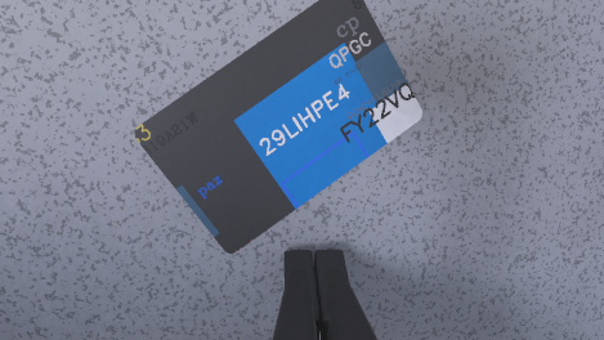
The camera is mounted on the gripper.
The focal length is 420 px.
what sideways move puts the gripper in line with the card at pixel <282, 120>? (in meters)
Left 0.011 m
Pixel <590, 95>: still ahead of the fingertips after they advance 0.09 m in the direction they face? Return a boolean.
False
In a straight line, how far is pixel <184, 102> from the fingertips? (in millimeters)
72 mm
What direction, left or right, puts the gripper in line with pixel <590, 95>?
Right
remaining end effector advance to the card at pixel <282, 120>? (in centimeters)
1.6 cm
